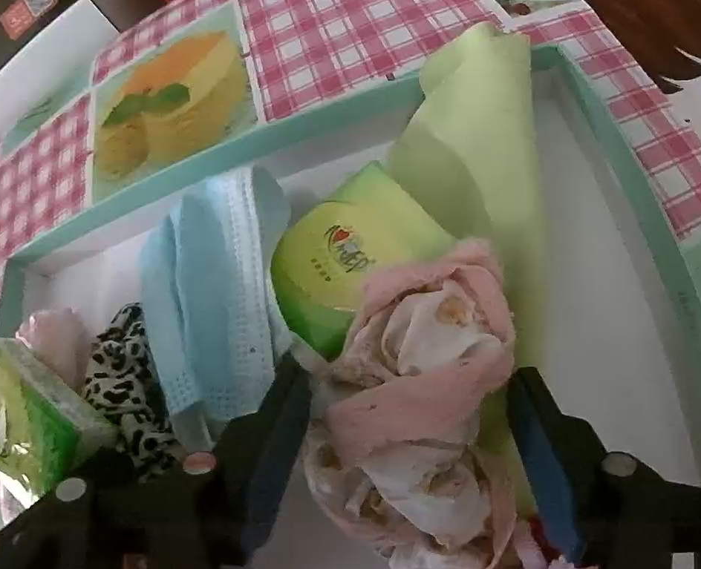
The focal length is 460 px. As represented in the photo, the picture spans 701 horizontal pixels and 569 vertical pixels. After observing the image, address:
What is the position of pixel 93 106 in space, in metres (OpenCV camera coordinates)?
(-0.182, -0.118, 0.263)

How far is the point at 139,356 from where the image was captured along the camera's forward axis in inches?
6.04

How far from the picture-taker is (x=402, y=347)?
114mm

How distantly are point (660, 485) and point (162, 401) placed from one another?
0.150m

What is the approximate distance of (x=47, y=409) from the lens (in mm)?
113

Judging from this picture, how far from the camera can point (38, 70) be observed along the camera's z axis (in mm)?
313

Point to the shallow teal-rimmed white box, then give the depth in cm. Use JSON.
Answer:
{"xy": [611, 159], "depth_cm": 13.5}

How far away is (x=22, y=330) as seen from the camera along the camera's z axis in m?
0.140

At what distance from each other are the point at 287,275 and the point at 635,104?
0.517 ft

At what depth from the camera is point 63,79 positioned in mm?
292

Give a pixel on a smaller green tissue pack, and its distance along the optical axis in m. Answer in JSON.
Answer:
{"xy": [344, 260], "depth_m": 0.144}

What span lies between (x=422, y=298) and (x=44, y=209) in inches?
10.38

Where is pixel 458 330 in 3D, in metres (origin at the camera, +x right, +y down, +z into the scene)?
(0.026, 0.012, 0.110)

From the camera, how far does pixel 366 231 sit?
14.5 cm

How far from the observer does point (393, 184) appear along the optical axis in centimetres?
14.8

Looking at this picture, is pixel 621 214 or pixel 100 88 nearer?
pixel 621 214

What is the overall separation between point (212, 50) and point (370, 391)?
226mm

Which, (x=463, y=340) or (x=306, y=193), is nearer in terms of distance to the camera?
(x=463, y=340)

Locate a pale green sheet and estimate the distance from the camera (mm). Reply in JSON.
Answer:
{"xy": [477, 133], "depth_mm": 142}

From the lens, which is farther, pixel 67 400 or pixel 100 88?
pixel 100 88
